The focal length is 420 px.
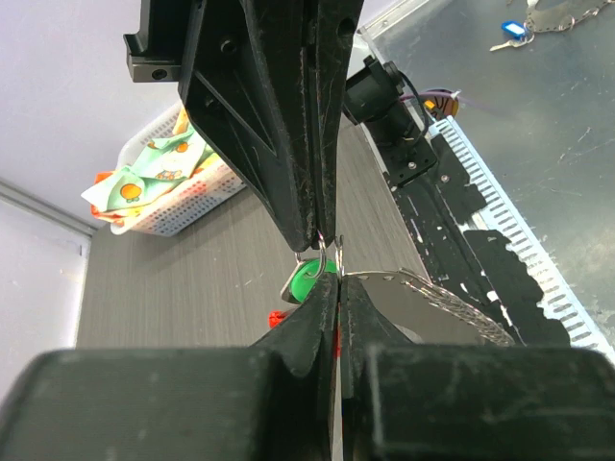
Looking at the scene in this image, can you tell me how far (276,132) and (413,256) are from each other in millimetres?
409

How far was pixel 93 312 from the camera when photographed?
2.923 feet

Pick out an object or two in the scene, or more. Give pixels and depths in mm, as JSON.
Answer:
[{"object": "blue key", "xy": [513, 29], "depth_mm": 590}]

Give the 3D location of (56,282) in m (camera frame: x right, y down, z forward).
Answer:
(-0.544, 0.114, 0.946)

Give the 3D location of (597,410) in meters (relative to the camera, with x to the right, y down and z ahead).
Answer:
(0.022, 0.014, 0.030)

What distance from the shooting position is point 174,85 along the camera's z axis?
851 mm

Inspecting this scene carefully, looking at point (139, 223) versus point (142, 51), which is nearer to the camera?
point (142, 51)

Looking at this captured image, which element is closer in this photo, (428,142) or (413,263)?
(413,263)

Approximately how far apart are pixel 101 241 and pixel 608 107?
1.019m

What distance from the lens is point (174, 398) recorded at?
3.3 centimetres

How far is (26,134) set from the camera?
0.869 m

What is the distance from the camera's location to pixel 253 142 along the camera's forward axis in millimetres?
171

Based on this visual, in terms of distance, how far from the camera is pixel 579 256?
0.411m

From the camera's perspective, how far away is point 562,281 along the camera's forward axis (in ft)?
1.345

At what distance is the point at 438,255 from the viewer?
50.6 cm

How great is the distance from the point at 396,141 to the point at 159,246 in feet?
1.733

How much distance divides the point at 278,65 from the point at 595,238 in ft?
1.385

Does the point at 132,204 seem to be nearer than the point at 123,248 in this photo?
Yes
